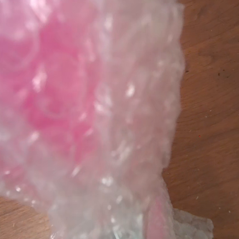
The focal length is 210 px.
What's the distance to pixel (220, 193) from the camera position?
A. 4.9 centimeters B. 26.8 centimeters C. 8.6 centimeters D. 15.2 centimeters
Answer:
D.
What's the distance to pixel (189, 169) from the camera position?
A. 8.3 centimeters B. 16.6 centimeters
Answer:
B.
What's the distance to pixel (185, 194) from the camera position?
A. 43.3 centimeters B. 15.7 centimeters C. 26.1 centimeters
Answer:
B.
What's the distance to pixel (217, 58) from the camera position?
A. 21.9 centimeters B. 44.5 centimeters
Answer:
A.
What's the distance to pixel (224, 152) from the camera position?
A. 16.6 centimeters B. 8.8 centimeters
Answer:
A.
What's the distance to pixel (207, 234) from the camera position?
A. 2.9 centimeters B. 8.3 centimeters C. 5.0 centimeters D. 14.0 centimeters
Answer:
D.
